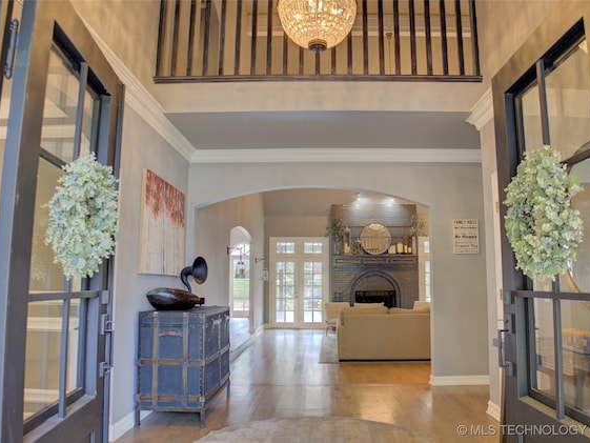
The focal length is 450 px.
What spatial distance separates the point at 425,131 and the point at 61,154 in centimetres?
383

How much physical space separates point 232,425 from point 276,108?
275cm

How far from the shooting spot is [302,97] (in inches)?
162

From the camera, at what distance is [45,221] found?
151cm

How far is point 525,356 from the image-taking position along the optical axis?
1.60 meters

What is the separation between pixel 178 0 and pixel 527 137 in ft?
12.6

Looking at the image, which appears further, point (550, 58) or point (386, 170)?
point (386, 170)

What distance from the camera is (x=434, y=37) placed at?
7023mm

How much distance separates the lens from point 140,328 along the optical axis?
381cm

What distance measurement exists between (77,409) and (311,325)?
1043 centimetres

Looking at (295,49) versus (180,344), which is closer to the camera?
(180,344)

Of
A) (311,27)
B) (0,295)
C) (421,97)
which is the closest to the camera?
(0,295)

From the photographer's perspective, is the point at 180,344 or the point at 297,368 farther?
the point at 297,368

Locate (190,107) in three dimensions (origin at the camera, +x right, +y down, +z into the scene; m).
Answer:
(-0.96, -1.05, 4.20)

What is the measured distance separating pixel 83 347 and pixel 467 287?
4.65 meters

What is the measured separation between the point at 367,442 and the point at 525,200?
2.45m

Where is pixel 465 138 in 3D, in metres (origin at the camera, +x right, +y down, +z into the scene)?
(1.85, -0.90, 4.84)

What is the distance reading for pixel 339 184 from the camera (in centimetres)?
540

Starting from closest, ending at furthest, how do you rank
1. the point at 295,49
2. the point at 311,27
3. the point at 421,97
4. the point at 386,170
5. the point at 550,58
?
the point at 550,58 → the point at 311,27 → the point at 421,97 → the point at 386,170 → the point at 295,49

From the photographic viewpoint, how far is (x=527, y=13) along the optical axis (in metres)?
3.12

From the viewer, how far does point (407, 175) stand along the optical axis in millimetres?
5428

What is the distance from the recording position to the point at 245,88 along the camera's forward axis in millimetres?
4165

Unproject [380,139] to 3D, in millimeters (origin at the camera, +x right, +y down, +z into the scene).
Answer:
(933, -897, 4906)
